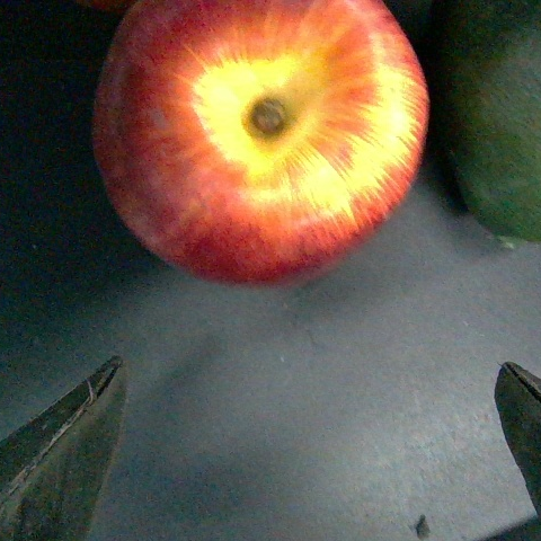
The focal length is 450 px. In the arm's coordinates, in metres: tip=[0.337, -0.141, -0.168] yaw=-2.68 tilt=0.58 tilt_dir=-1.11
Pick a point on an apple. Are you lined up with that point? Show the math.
Apple: pixel (260, 135)
Where the gripper would land: (295, 349)
Offset right in the picture ~ -0.011 m
Offset up in the picture ~ 0.050 m
Picture right, in the arm's axes = (cos(yaw), sin(yaw)) = (cos(-2.68), sin(-2.68)) = (-0.895, -0.445)
Picture up, in the arm's axes = (-sin(yaw), cos(yaw)) = (0.445, -0.895)
Move = offset right * picture right + offset up * picture up = -0.011 * (-0.895, -0.445) + 0.050 * (0.445, -0.895) = (0.032, -0.040) m
New position = tip + move = (0.337, -0.141) + (0.032, -0.040) = (0.369, -0.181) m
Length of the move = sqrt(0.032**2 + (-0.040)**2) = 0.051 m
Lined up (within 0.02 m)? 0.051 >= 0.02, so no
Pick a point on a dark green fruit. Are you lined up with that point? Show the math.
Dark green fruit: pixel (539, 113)
Where the gripper would land: (295, 349)
Offset right in the picture ~ 0.060 m
Offset up in the picture ~ 0.067 m
Picture right, in the arm's axes = (cos(yaw), sin(yaw)) = (cos(-2.68), sin(-2.68)) = (-0.895, -0.445)
Picture up, in the arm's axes = (-sin(yaw), cos(yaw)) = (0.445, -0.895)
Move = offset right * picture right + offset up * picture up = 0.060 * (-0.895, -0.445) + 0.067 * (0.445, -0.895) = (-0.024, -0.087) m
New position = tip + move = (0.337, -0.141) + (-0.024, -0.087) = (0.313, -0.228) m
Length of the move = sqrt((-0.024)**2 + (-0.087)**2) = 0.090 m
Lined up (within 0.02 m)? 0.090 >= 0.02, so no
